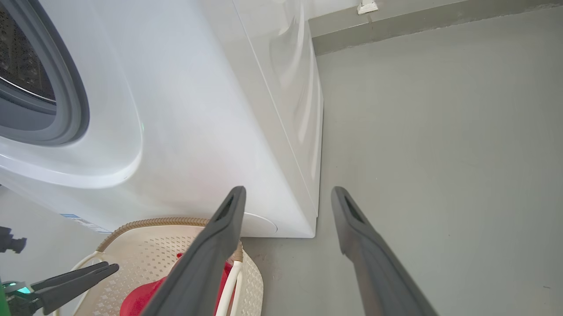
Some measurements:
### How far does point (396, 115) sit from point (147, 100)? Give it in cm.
approximately 51.8 cm

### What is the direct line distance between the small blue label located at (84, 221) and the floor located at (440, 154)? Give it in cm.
approximately 78.3 cm

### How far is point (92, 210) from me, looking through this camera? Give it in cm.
approximately 41.0 cm

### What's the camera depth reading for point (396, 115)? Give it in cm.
approximately 51.3 cm

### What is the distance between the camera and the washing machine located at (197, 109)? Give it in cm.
approximately 17.6 cm

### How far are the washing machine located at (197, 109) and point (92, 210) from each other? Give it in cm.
approximately 40.4 cm

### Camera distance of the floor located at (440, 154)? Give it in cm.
approximately 41.1 cm

